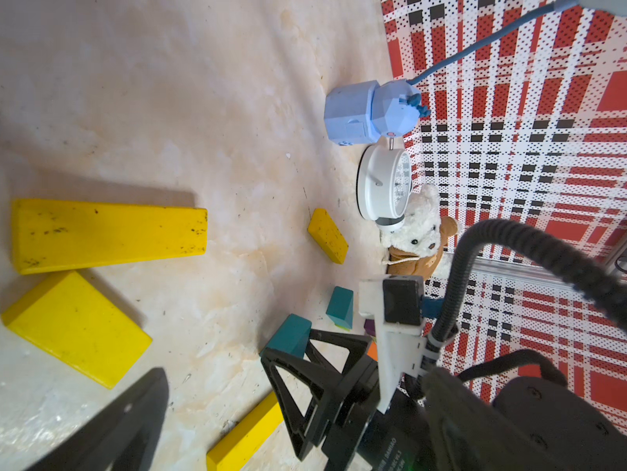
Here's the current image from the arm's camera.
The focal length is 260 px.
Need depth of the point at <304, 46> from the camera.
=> roughly 26.0 centimetres
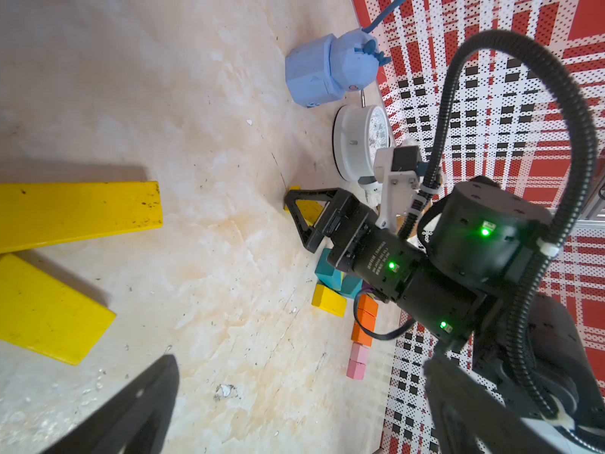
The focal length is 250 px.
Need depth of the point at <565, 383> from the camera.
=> roughly 16.3 centimetres
